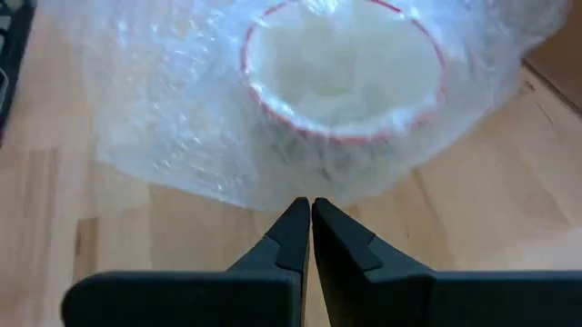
Question: From the camera's point of view, is the surface at (69,228) more than 110 millimetres away?
Answer: yes

Question: The surface at (16,251) vs the surface at (55,48), which is nearer the lens?
Answer: the surface at (16,251)

Question: Could you estimate how far the surface at (54,181) is from the camera?
Answer: 184 millimetres

